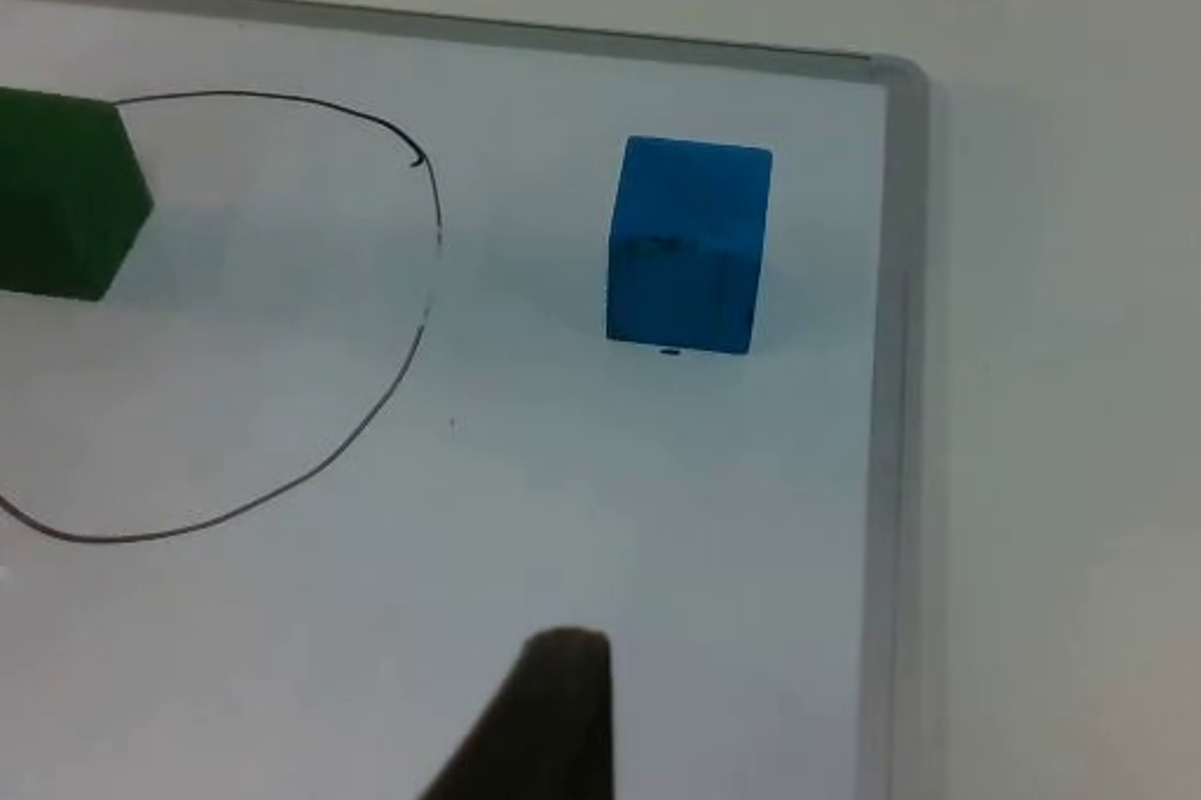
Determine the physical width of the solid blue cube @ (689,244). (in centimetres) To grasp the solid blue cube @ (689,244), the gripper must open about 4.8 centimetres.
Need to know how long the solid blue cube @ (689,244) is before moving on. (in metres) At its longest, the solid blue cube @ (689,244) measures roughly 0.071 metres.
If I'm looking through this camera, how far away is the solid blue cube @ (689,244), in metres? The solid blue cube @ (689,244) appears at a camera distance of 0.445 metres.
